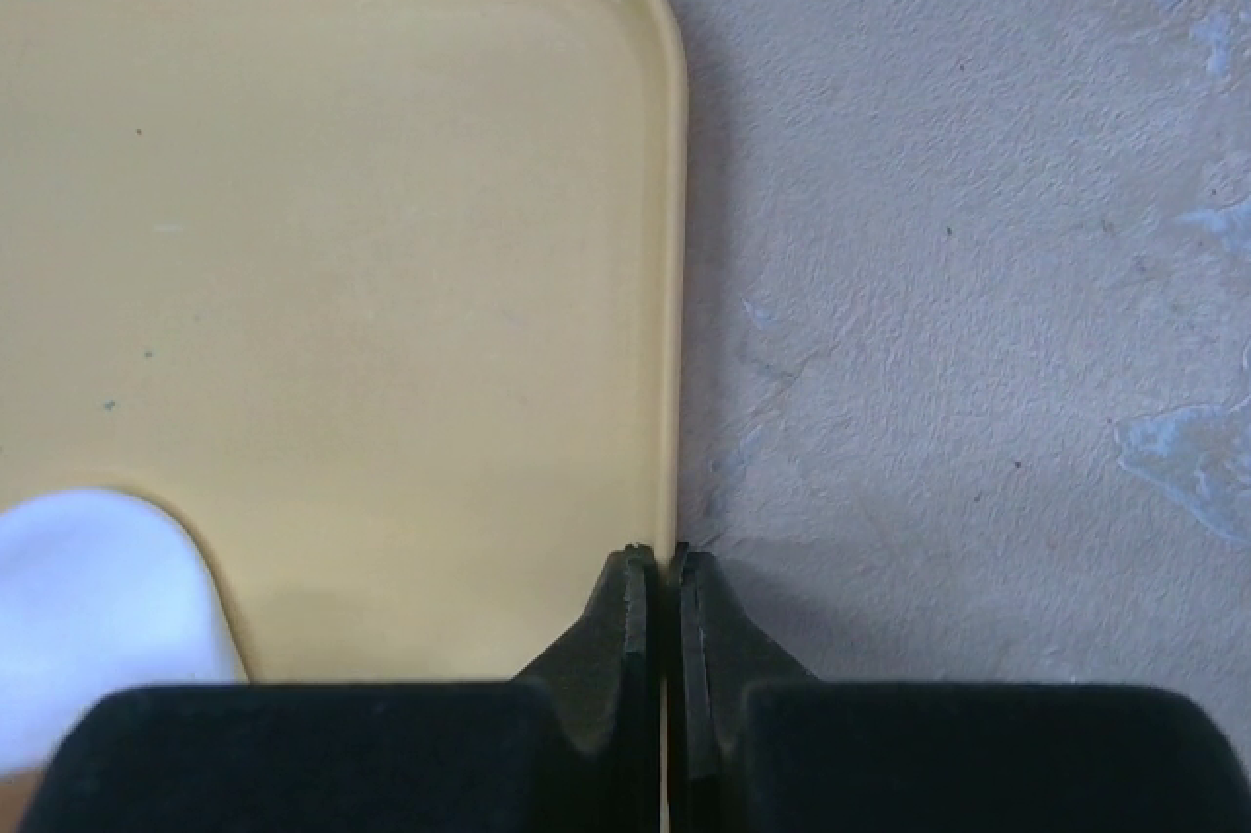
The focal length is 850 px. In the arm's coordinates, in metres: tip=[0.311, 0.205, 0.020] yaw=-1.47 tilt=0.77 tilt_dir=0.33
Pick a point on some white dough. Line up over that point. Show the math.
White dough: pixel (75, 617)
Where the gripper would land: (675, 545)
Gap right in the picture ≈ -0.126 m
Gap up in the picture ≈ -0.021 m
Picture right, in the arm's axes = (cos(yaw), sin(yaw)) = (cos(-1.47), sin(-1.47)) = (0.101, -0.995)
Picture up, in the arm's axes = (-sin(yaw), cos(yaw)) = (0.995, 0.101)
Move = gap right · picture right + gap up · picture up = -0.126 · (0.101, -0.995) + (-0.021) · (0.995, 0.101) = (-0.034, 0.123) m
New position = tip + move = (0.311, 0.205) + (-0.034, 0.123) = (0.277, 0.328) m
Distance to move = √((-0.034)² + 0.123²) = 0.128 m
Lined up before moving (within 0.02 m)? 0.128 ≥ 0.02, so no
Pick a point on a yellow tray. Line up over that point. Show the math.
Yellow tray: pixel (258, 166)
Where the gripper would land: (675, 545)
Gap right in the picture ≈ -0.080 m
Gap up in the picture ≈ 0.069 m
Picture right, in the arm's axes = (cos(yaw), sin(yaw)) = (cos(-1.47), sin(-1.47)) = (0.101, -0.995)
Picture up, in the arm's axes = (-sin(yaw), cos(yaw)) = (0.995, 0.101)
Move = gap right · picture right + gap up · picture up = -0.080 · (0.101, -0.995) + 0.069 · (0.995, 0.101) = (0.061, 0.087) m
New position = tip + move = (0.311, 0.205) + (0.061, 0.087) = (0.372, 0.292) m
Distance to move = √(0.061² + 0.087²) = 0.106 m
Lined up before moving (within 0.02 m)? 0.106 ≥ 0.02, so no
